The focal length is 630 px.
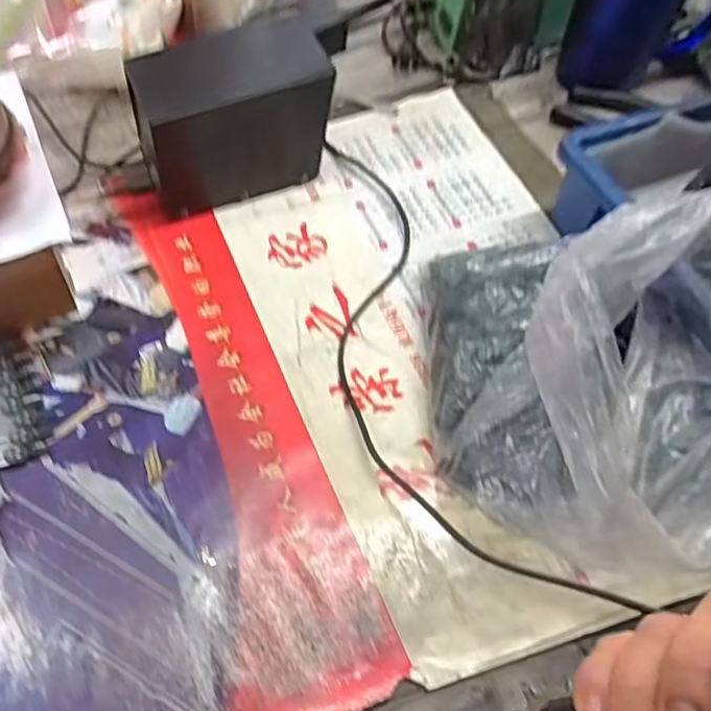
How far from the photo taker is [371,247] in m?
0.600

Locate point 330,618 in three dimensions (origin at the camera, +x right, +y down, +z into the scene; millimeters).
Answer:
(-16, 176, 397)

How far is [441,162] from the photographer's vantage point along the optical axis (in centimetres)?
66.8

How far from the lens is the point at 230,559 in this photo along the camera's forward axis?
0.415m

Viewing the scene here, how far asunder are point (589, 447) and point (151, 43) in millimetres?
556

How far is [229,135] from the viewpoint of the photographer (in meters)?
0.560

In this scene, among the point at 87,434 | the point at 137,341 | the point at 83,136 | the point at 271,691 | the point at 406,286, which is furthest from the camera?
the point at 83,136

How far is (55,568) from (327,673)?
0.204 metres

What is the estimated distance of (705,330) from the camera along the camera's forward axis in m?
0.473

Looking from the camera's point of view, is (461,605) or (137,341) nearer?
(461,605)

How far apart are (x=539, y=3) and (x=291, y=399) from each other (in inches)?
18.34

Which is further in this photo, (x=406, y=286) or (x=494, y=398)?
(x=406, y=286)

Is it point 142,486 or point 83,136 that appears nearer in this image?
point 142,486

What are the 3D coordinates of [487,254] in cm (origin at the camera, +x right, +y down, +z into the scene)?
(9.4, -7.0, 53.7)

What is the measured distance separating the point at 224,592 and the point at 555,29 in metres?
0.632

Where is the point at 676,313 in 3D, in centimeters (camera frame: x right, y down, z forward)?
(21.3, -2.0, 49.8)

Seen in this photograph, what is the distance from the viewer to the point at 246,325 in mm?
541

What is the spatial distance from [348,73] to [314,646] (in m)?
0.583

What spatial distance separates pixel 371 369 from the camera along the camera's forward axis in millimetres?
527

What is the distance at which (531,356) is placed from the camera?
0.447m

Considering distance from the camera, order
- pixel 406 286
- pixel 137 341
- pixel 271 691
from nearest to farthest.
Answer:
pixel 271 691 → pixel 137 341 → pixel 406 286

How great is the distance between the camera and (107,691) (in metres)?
0.350

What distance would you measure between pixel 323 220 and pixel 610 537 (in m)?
0.369
